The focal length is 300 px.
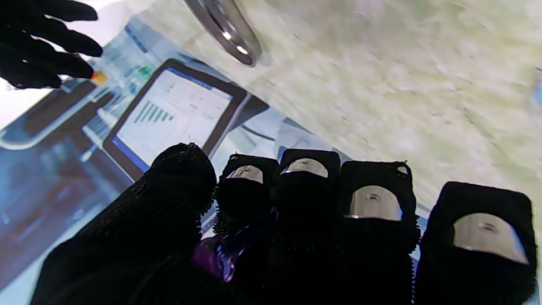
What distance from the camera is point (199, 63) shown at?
0.952 meters

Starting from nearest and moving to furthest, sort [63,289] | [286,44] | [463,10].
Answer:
1. [63,289]
2. [463,10]
3. [286,44]

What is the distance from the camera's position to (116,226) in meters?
0.072

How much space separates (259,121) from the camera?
781 mm

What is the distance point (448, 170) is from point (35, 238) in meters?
0.980

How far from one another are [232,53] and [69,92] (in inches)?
32.67

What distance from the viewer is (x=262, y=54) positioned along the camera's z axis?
0.462m

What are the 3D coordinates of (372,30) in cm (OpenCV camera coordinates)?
(8.8, -10.4, 26.0)

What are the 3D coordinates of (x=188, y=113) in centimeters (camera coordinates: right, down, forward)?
(-22.4, -10.6, 87.2)

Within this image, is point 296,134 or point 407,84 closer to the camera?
point 407,84

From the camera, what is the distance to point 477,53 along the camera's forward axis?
0.662 ft

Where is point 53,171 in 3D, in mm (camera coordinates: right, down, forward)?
(-630, 56, 932)

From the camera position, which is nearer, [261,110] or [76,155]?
[261,110]

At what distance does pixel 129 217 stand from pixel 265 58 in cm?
42.1

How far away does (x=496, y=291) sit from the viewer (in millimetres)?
56

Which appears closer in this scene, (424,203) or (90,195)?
(424,203)

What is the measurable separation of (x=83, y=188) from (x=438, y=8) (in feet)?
3.046

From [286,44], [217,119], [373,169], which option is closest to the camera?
[373,169]

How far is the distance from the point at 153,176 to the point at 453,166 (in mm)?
326

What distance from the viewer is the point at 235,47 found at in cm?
51.3

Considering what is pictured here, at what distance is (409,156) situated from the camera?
14.53 inches

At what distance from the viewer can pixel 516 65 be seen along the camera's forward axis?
18.7 cm

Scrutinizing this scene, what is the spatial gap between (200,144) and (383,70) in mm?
597
